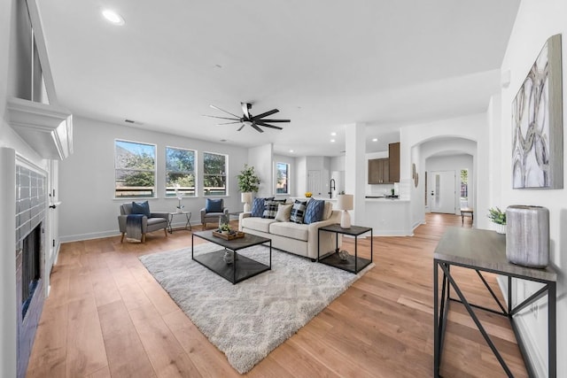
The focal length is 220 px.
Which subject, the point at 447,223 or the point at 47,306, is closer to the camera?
the point at 47,306

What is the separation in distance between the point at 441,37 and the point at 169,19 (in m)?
2.56

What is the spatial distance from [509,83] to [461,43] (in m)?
0.61

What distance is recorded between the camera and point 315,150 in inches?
343

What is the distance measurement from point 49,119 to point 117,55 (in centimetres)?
198

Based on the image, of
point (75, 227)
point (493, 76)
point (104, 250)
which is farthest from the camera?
point (75, 227)

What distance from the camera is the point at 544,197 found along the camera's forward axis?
4.19ft

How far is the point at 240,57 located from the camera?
2.52 m

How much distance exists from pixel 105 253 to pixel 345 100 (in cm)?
481

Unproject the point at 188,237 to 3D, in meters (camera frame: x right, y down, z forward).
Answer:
(-2.10, 1.07, 4.89)

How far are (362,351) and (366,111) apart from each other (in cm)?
388

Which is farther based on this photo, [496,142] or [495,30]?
[496,142]

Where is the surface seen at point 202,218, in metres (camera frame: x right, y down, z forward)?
(-2.15, 0.77, 5.88)

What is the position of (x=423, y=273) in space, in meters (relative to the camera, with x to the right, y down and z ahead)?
(1.85, 1.11, 2.92)

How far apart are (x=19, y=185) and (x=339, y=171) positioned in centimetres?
1001

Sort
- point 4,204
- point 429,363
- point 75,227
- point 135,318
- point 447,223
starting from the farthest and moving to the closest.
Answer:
point 447,223 > point 75,227 > point 135,318 > point 429,363 > point 4,204

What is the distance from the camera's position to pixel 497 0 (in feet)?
5.68

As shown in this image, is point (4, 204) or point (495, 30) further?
point (495, 30)

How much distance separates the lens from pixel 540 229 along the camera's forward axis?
1.04 meters

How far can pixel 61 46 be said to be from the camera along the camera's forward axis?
7.62 feet

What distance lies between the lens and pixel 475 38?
7.16ft

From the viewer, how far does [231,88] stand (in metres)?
3.28

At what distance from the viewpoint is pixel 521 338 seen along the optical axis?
1.62 m
